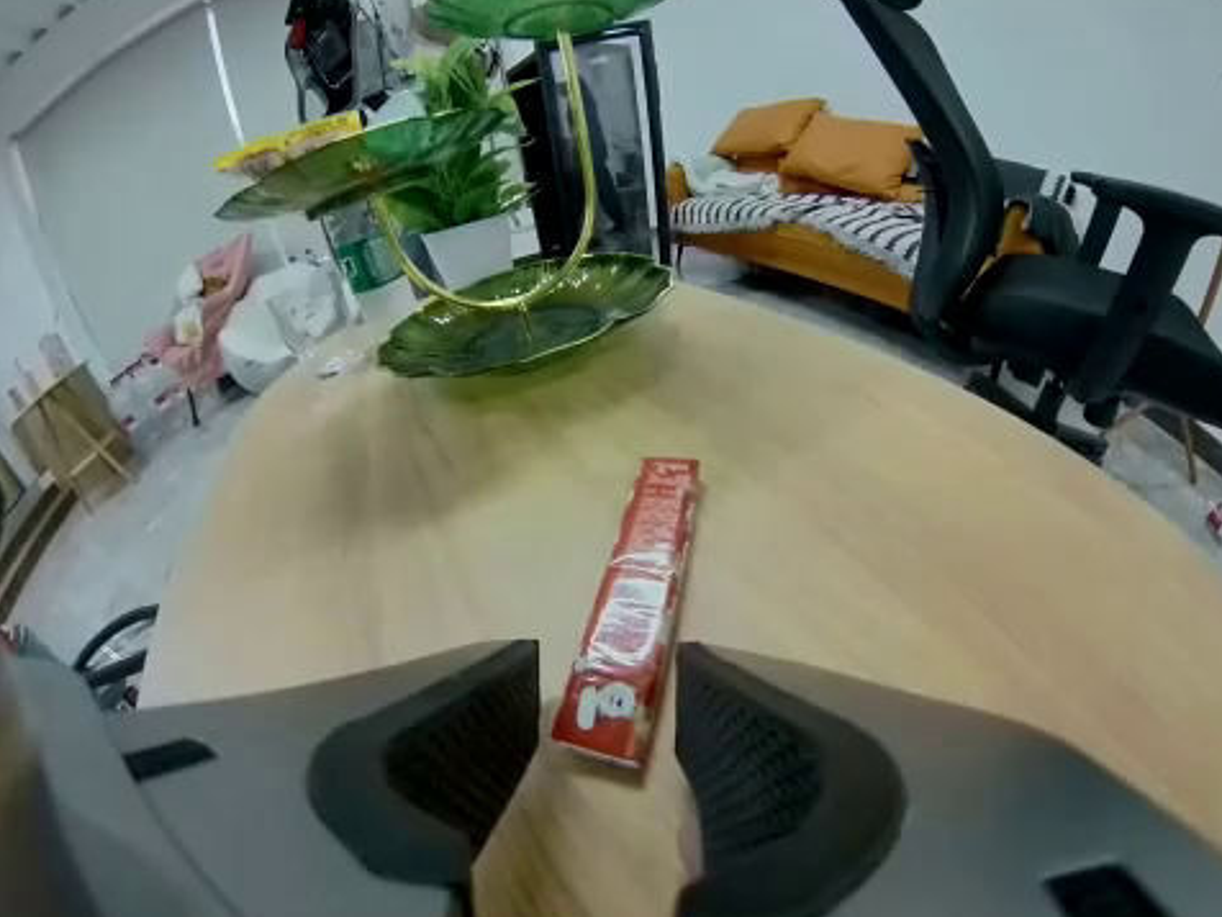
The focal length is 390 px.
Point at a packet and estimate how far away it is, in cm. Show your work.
Location: (630, 607)
Opposite edges: (596, 597), (679, 621)
Span in the image = √((679 − 596)² + (621 − 597)²) = 86 px
True span ≈ 2.9 cm
Depth = focal length × true span / span in the image = 390 × 2.9 / 86 = 13.2 cm
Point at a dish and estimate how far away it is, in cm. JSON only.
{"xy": [522, 324], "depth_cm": 33.6}
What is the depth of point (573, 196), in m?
1.25
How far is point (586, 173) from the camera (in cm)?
25.5
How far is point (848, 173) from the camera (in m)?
1.18
